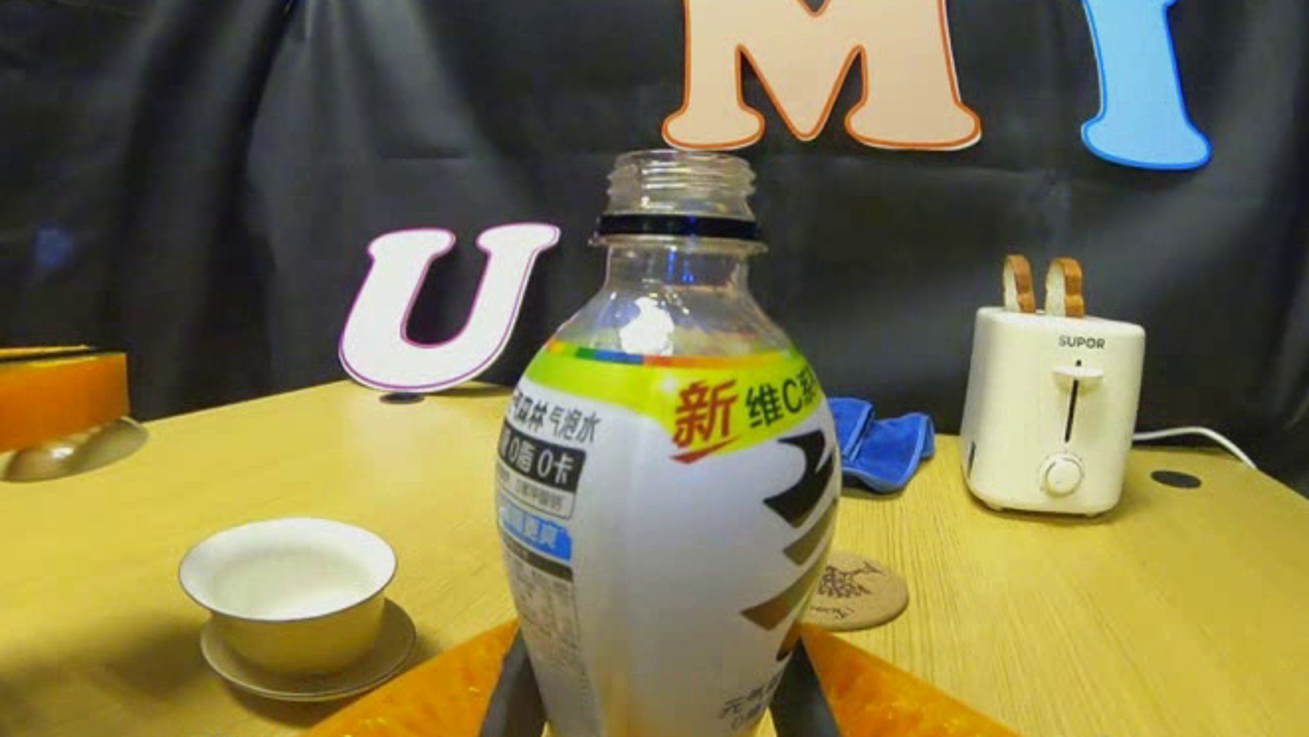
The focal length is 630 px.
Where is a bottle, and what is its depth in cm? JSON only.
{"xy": [672, 470], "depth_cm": 9.4}
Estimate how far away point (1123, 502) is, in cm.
47.6
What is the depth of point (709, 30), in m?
0.722
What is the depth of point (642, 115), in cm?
82.4
